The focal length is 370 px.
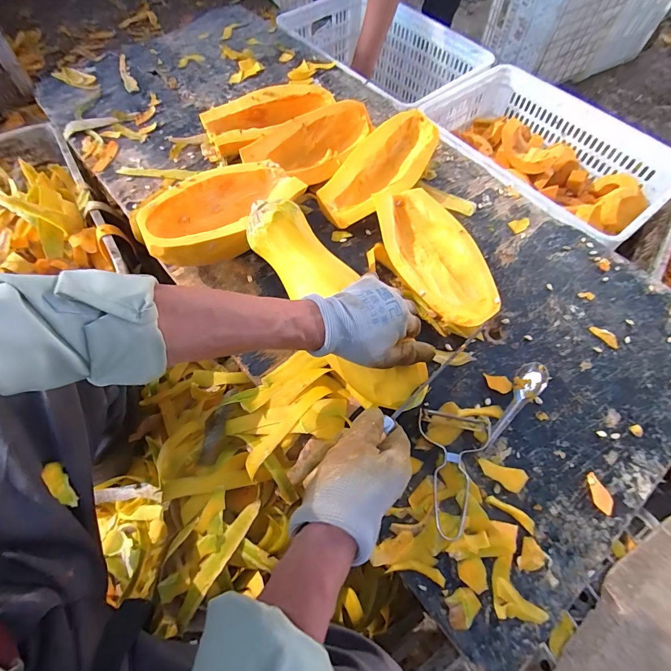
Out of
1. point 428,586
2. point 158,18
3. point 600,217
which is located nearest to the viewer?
point 428,586

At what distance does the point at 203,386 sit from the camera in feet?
2.289

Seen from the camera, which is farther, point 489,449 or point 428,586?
point 489,449

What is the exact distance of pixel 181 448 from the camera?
532 millimetres

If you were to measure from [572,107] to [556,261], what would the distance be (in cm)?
56.2

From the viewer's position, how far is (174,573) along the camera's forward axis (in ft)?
1.492

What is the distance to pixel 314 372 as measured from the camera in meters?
0.496

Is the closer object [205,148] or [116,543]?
[116,543]

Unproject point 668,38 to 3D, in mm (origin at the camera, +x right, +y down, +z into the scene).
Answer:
(1347, -1203, 1481)

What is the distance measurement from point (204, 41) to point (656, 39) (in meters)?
1.751

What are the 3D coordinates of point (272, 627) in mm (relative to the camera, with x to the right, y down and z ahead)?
(-39, 179, 225)

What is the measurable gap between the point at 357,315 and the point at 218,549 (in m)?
0.329

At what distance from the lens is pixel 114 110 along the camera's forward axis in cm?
77.2

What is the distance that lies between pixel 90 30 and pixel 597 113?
1670mm

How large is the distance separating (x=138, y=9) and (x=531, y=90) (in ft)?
4.673

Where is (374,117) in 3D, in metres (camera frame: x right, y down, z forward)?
(0.085, -0.474, 0.794)

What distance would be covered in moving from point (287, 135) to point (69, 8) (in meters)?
1.436

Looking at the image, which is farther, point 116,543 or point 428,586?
point 116,543

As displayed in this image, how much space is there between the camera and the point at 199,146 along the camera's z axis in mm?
726

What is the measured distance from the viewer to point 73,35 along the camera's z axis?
4.265 ft

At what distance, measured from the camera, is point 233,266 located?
1.999ft

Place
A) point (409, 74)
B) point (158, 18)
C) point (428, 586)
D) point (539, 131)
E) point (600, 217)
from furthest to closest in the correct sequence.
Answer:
point (158, 18) > point (409, 74) > point (539, 131) > point (600, 217) > point (428, 586)

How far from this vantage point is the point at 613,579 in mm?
422
